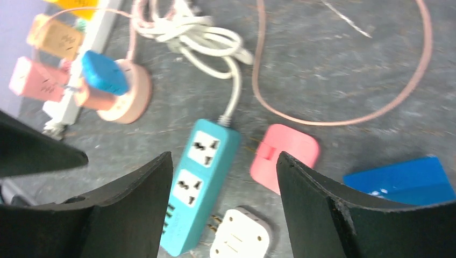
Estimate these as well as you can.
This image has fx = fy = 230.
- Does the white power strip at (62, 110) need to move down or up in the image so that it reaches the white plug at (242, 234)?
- Down.
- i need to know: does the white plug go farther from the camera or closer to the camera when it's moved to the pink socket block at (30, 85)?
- Farther.
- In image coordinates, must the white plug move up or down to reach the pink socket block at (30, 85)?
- Up.
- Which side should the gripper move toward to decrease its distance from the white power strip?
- Left.
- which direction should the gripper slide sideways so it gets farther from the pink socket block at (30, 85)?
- Right.
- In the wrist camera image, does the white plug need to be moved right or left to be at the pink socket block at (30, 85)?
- Left.
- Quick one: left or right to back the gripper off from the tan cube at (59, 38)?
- Right.
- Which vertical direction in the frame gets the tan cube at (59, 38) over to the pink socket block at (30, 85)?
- Down.
